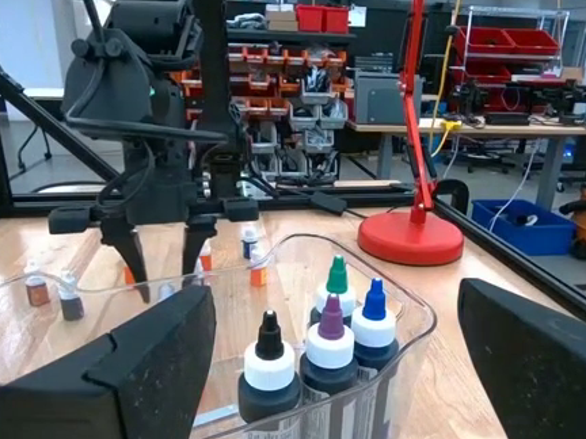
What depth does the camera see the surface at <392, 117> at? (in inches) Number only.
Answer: 91.1
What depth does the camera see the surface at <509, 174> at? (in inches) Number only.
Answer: 144.2
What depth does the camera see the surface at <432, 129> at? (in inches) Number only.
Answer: 86.7
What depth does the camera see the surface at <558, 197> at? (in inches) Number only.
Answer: 122.3
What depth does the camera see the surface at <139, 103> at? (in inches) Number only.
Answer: 12.2
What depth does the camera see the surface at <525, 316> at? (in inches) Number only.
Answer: 3.2
